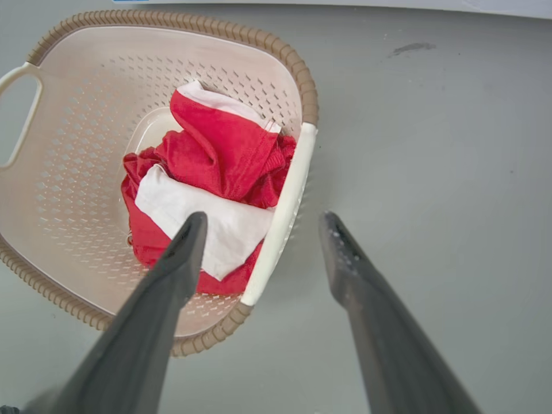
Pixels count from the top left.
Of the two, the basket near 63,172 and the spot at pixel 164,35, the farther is the basket near 63,172.
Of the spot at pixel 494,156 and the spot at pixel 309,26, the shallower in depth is the spot at pixel 494,156.
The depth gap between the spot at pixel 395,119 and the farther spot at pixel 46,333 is 6.3 cm.
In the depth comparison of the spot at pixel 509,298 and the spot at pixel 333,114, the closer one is the spot at pixel 509,298.
